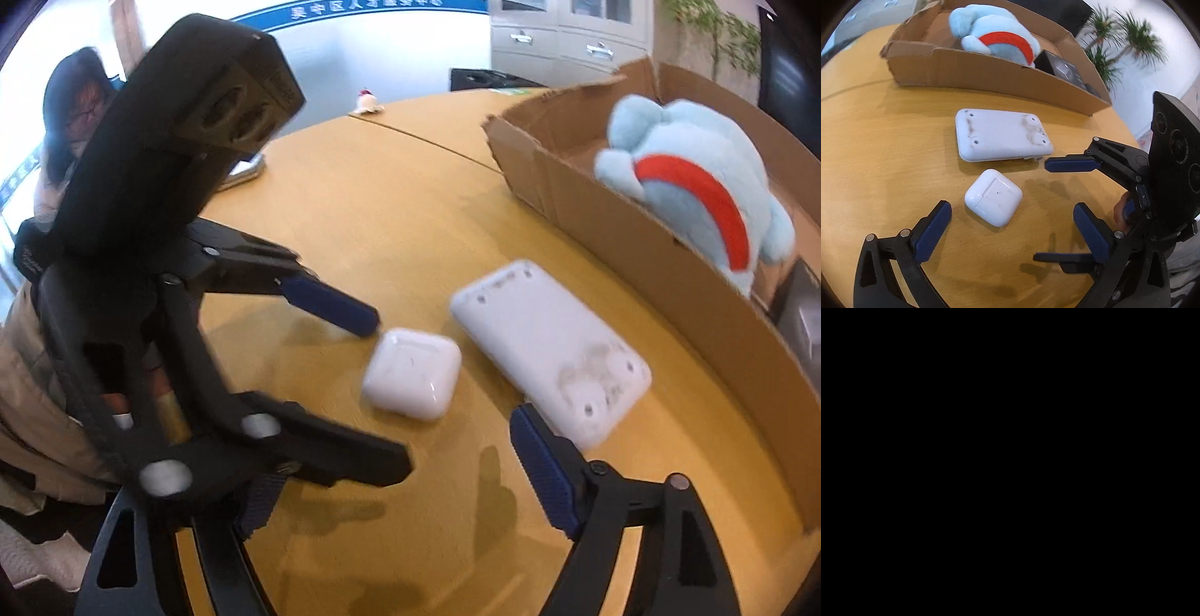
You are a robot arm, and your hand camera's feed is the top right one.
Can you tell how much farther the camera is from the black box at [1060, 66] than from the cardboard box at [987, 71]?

6.4 centimetres

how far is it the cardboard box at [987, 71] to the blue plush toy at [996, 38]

5.1 centimetres

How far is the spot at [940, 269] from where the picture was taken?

8.1 centimetres

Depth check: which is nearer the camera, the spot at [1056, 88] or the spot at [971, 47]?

the spot at [971, 47]

